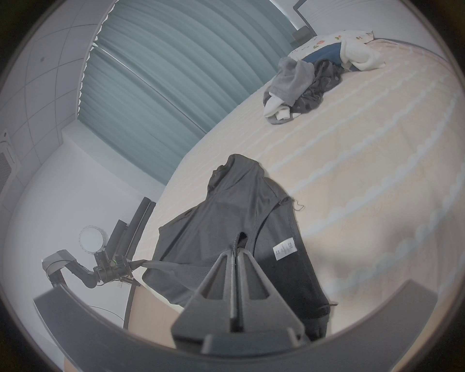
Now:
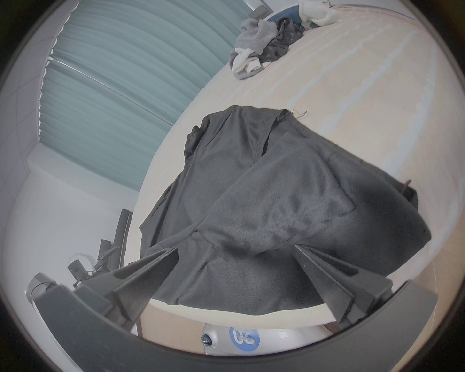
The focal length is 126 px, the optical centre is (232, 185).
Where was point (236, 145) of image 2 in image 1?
[245, 208]
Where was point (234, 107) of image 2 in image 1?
[254, 164]
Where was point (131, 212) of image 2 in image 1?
[152, 202]
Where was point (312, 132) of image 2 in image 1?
[297, 230]
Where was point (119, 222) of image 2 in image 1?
[139, 207]
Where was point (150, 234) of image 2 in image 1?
[166, 240]
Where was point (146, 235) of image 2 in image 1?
[163, 239]
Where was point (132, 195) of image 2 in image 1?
[157, 186]
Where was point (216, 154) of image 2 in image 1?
[230, 206]
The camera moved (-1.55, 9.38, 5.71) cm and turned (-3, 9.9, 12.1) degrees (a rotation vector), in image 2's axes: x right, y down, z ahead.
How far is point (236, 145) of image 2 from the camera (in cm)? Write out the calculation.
Match in image 1: (245, 208)
Lens distortion: small
Without the rotation = (245, 208) rotated by (3, -9.9, -12.1) degrees = (227, 200)
Disparity in y = 200 − 145 = 55 px
Pixels from centre = 200 − 185 = 15 px
Depth = (focal length × move down − pixels from centre × move ahead) / disparity = (126 × 9.38 − 15 × 5.71) / 55 = (1181.88 − 85.65) / 55 = 1096.23 / 55 = 19.9 cm
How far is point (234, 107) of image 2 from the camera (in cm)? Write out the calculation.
Match in image 1: (254, 164)
Lens distortion: too large to triangulate
Depth by eye ≈ 24.3 cm
